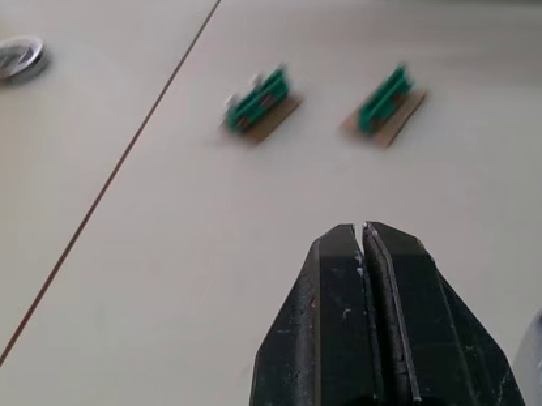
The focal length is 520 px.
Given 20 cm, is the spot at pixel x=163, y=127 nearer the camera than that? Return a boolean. False
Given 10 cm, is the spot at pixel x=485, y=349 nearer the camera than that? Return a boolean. True
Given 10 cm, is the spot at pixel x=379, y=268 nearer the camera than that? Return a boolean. True
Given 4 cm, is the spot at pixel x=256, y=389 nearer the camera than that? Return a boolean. False
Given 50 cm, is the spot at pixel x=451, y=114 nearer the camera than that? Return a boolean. True
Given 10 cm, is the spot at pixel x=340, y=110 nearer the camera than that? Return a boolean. False
